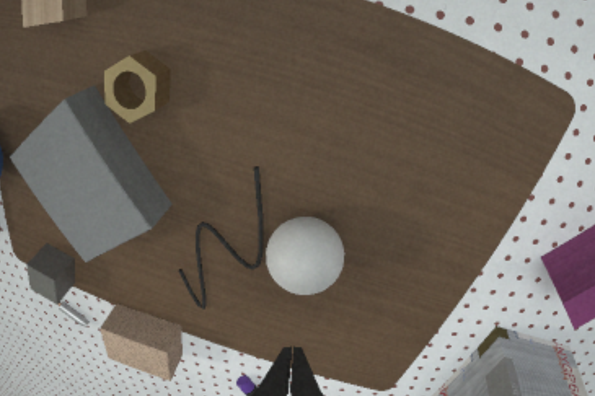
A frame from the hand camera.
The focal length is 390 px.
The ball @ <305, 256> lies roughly 4.6 cm from the fingertips.
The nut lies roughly 16.3 cm from the fingertips.
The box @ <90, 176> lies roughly 14.5 cm from the fingertips.
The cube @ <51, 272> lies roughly 20.9 cm from the fingertips.
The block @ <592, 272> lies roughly 16.9 cm from the fingertips.
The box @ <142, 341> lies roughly 15.9 cm from the fingertips.
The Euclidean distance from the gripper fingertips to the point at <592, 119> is 19.6 cm.
